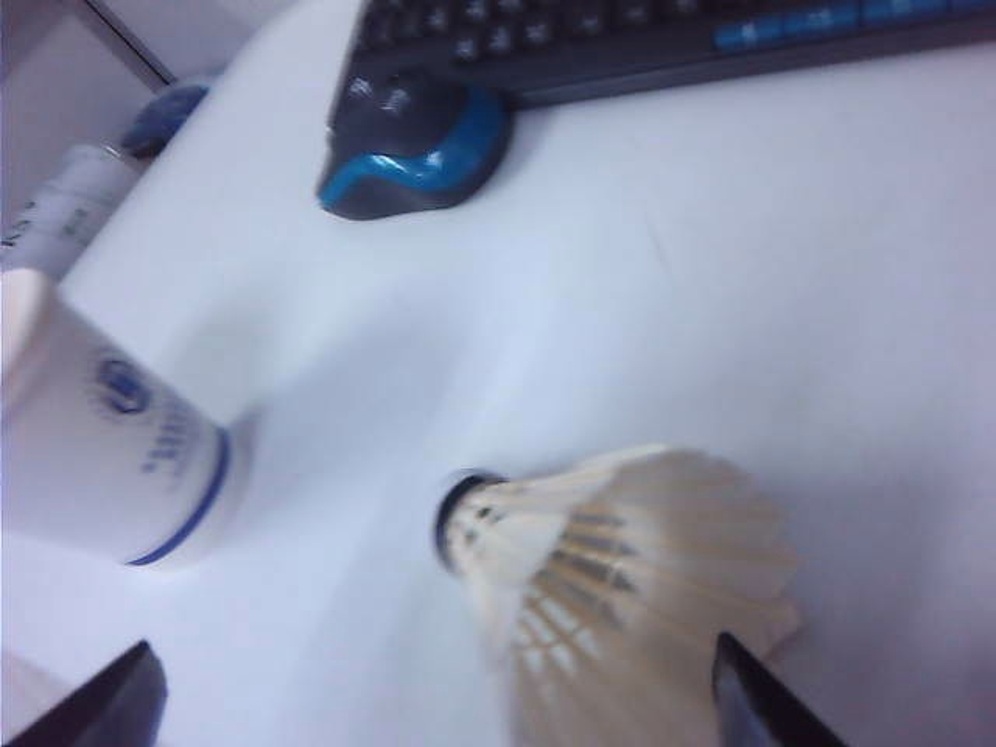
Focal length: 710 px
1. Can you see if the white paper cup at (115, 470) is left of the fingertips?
Yes.
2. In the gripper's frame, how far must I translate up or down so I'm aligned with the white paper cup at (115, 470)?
Down 5.4 cm.
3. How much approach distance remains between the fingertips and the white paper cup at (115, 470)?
10.0 cm.
